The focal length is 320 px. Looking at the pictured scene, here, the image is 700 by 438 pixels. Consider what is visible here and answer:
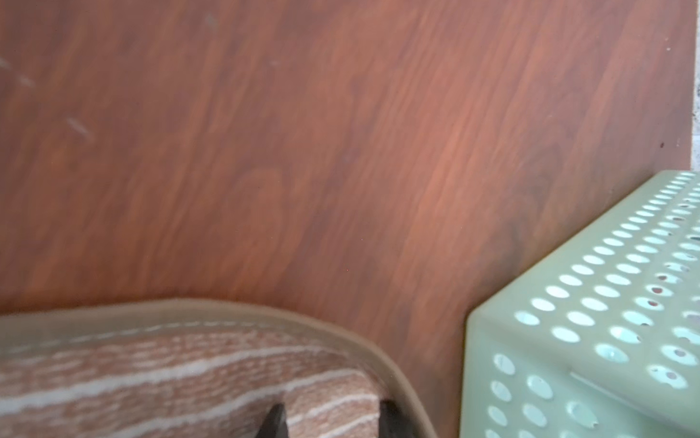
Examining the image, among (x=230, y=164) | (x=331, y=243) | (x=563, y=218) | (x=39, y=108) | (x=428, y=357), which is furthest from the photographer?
(x=563, y=218)

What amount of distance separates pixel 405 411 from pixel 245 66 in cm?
9.2

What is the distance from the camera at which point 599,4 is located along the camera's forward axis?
164 millimetres

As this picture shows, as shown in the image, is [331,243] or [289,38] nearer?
[289,38]

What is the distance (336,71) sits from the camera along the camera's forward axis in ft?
0.282

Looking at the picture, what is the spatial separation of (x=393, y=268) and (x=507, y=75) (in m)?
0.086

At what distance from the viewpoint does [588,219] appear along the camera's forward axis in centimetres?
22.8

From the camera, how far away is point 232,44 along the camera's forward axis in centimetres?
6.9

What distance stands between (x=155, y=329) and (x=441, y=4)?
116mm

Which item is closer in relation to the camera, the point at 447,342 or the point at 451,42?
the point at 451,42

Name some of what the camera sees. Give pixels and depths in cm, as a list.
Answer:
- square dishcloth (82,406): 6.0 cm

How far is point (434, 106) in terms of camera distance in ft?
0.366

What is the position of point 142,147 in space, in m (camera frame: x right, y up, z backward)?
(-0.042, 0.013, -0.063)

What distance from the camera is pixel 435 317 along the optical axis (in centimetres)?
14.2

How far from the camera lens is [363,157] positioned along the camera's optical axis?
98mm

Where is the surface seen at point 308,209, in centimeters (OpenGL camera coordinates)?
(-1.2, 0.2, -9.1)

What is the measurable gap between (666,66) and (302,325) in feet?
1.058

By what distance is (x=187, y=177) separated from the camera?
0.070m
